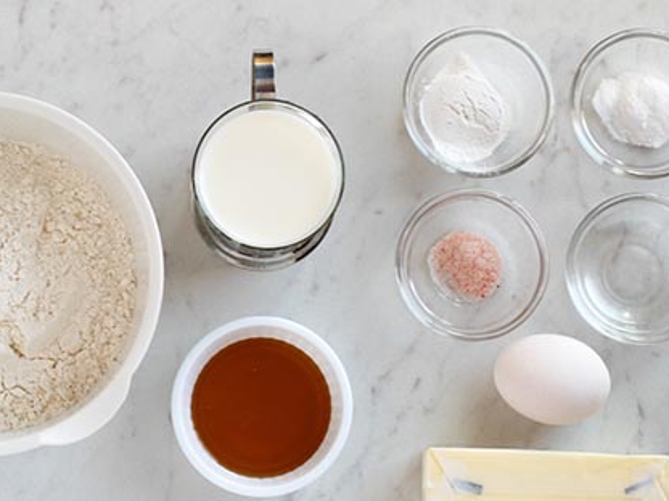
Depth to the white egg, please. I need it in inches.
31.9 inches.
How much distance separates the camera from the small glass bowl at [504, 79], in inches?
33.5 inches.
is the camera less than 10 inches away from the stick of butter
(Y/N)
N.
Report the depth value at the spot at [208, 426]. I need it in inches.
32.4 inches.
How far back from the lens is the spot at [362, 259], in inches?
33.3 inches.
